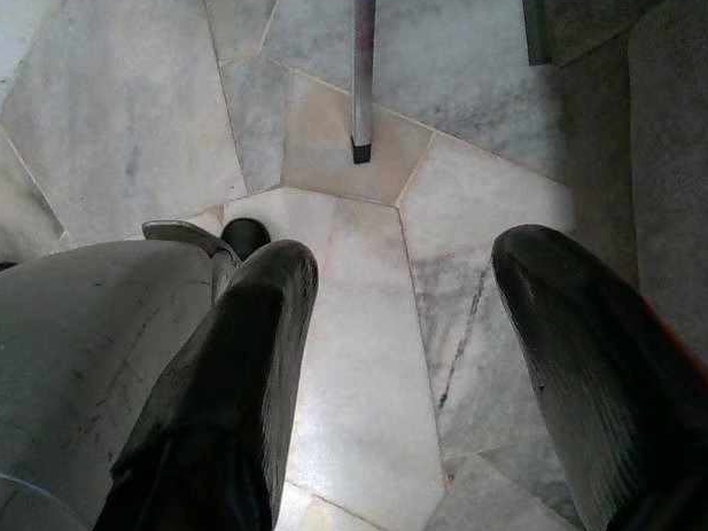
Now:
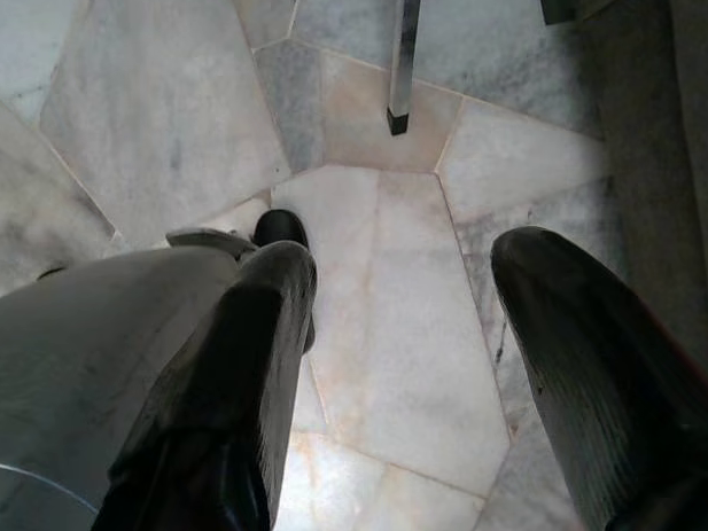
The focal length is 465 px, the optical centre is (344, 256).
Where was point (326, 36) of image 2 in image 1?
[297, 55]
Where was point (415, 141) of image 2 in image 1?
[378, 172]
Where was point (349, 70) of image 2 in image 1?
[317, 93]
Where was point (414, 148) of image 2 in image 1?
[376, 179]
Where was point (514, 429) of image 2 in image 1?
[451, 477]
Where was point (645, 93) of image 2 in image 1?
[606, 154]
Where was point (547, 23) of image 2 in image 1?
[531, 63]
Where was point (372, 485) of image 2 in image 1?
[297, 516]
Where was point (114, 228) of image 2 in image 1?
[63, 228]
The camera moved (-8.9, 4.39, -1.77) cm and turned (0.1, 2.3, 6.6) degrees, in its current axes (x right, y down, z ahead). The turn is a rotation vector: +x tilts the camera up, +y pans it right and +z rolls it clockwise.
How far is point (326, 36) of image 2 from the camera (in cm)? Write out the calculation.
In image 1: (297, 55)
Lens distortion: small
Corrected for the turn = (297, 55) rotated by (-0.1, -2.3, -6.6) degrees = (255, 63)
Disparity in x = 255 - 326 = -71 px
Pixels from centre = 255 - 344 = -89 px
Depth = (focal length × move right - pixels from centre × move ahead) / disparity = (465 × (-8.9) - (-89) × (-1.77)) / (-71) = (-4138.5 - 157.53) / (-71) = -4296.03 / (-71) = 60.5 cm
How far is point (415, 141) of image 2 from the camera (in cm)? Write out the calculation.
In image 1: (378, 172)
Lens distortion: small
Corrected for the turn = (378, 172) rotated by (-0.1, -2.3, -6.6) degrees = (350, 171)
Disparity in x = 350 - 415 = -65 px
Pixels from centre = 350 - 344 = 6 px
Depth = (focal length × move right - pixels from centre × move ahead) / disparity = (465 × (-8.9) - 6 × (-1.77)) / (-65) = (-4138.5 - (-10.62)) / (-65) = -4127.88 / (-65) = 63.5 cm
